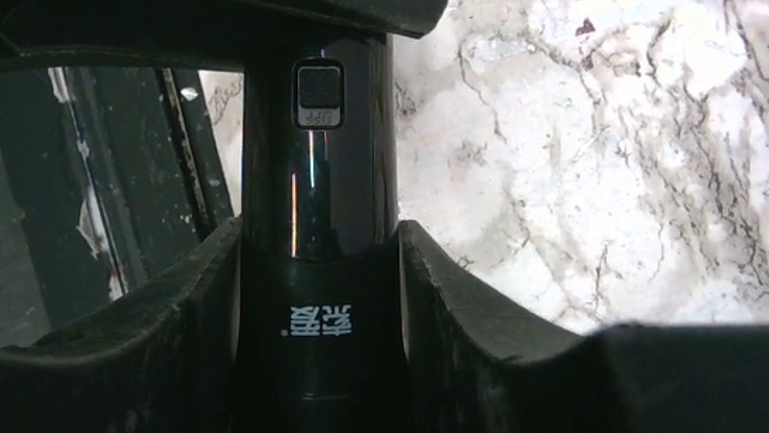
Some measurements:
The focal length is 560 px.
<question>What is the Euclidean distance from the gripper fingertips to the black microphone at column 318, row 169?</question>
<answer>3.7 cm.</answer>
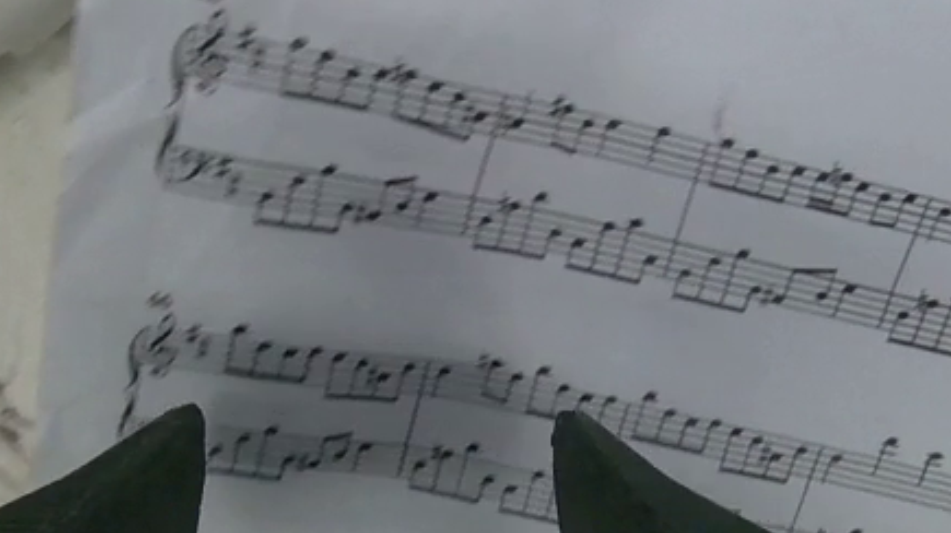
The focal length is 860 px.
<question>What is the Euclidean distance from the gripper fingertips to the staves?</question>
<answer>5.6 cm.</answer>
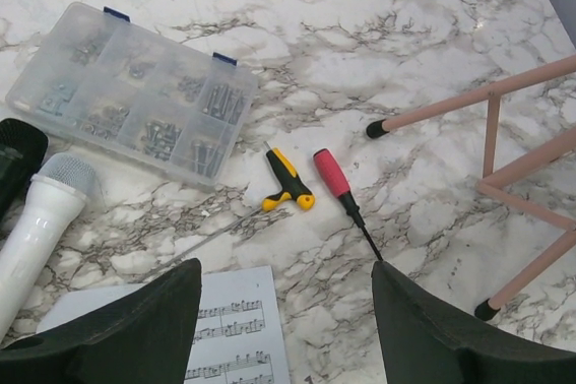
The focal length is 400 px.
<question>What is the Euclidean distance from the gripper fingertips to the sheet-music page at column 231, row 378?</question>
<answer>26.5 cm.</answer>
